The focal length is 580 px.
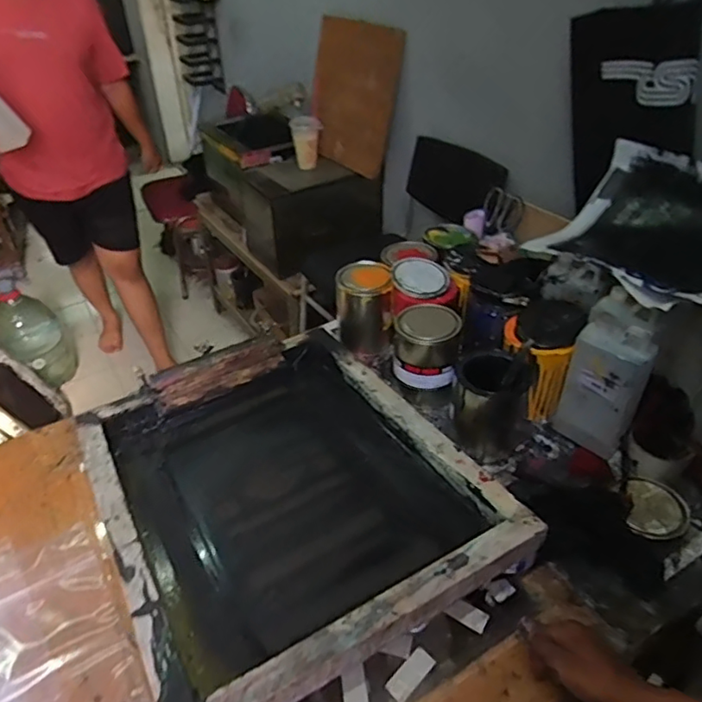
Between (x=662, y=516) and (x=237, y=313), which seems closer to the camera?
(x=662, y=516)

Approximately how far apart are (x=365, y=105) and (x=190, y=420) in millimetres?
1101

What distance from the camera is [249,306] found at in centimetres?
214.7

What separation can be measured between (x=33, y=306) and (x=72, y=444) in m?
1.281

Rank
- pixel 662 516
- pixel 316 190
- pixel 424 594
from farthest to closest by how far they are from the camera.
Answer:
pixel 316 190 → pixel 662 516 → pixel 424 594

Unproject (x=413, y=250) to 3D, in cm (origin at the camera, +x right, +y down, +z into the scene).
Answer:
(11.5, -18.8, 108.9)

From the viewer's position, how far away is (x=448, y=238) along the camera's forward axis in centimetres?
112.8

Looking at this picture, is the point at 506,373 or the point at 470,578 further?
the point at 506,373

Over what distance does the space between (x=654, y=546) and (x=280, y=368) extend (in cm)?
61.1

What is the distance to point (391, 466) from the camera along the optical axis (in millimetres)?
868

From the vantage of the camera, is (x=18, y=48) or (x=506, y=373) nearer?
(x=506, y=373)

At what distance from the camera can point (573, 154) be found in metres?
1.202

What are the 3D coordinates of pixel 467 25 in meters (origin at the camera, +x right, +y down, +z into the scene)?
(0.222, -0.625, 1.113)

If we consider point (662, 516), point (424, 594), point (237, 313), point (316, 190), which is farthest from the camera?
point (237, 313)

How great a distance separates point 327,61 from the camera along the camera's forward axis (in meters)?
1.642

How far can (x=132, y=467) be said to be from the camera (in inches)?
33.03

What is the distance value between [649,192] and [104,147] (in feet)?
4.971

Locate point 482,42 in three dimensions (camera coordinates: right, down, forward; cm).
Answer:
(25.1, -59.2, 111.4)

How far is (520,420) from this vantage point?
3.116 feet

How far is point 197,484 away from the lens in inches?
32.84

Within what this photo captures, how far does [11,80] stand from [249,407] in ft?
4.120

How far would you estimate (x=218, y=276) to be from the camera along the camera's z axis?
7.365 ft

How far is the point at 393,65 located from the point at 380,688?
1.468 metres
